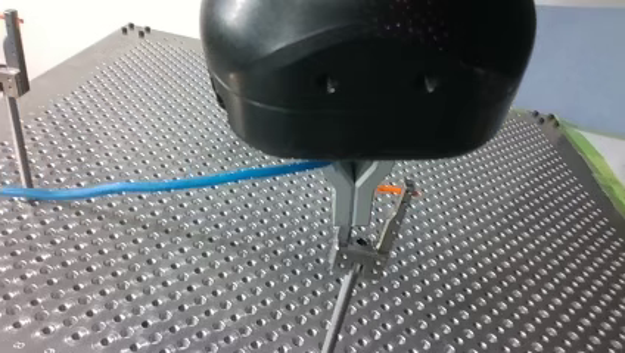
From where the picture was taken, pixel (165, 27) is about 89.6 cm away.
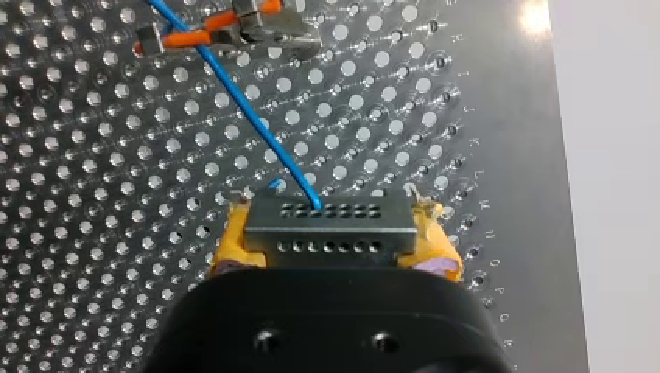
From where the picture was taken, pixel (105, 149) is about 30.7 cm away.
